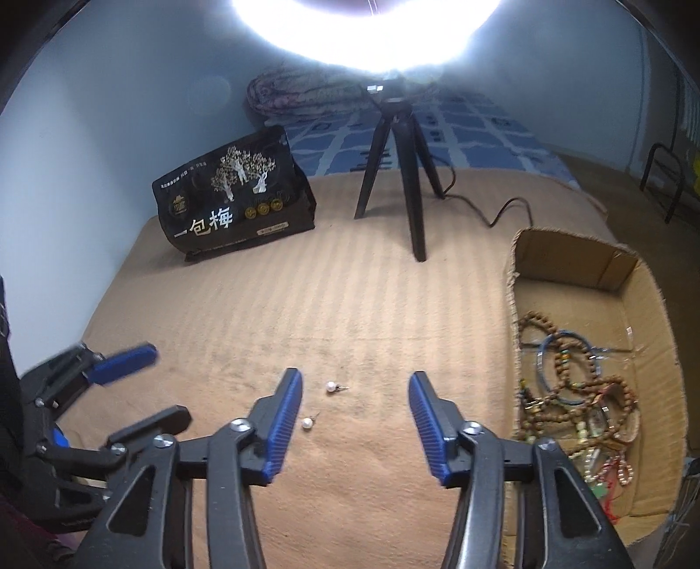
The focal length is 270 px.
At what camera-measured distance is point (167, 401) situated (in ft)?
0.798

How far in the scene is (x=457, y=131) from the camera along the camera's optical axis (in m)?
0.563

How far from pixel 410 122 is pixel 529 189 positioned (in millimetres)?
257

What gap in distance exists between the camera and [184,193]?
0.317 m

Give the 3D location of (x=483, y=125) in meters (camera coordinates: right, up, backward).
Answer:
(0.385, 0.521, -0.590)

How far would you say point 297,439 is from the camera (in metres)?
0.200

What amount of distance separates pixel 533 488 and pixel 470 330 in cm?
18.7

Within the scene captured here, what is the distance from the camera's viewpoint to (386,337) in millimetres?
243

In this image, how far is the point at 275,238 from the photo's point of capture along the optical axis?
14.63 inches

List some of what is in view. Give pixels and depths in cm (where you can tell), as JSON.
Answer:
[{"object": "black tripod", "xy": [407, 174], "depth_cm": 25.6}, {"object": "cardboard box", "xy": [621, 267]}, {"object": "black snack bag", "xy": [236, 193], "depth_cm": 32.4}]

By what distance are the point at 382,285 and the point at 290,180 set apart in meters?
0.181

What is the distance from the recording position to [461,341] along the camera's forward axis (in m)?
0.224

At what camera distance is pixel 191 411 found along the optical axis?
9.06 inches

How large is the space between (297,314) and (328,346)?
0.182 feet

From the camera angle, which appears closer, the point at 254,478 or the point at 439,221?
the point at 254,478

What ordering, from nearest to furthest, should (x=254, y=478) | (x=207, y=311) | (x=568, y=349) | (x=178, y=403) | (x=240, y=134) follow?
1. (x=254, y=478)
2. (x=568, y=349)
3. (x=178, y=403)
4. (x=207, y=311)
5. (x=240, y=134)

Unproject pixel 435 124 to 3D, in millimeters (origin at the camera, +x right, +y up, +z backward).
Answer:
(238, 513, -619)

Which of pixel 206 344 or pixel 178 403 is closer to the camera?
pixel 178 403
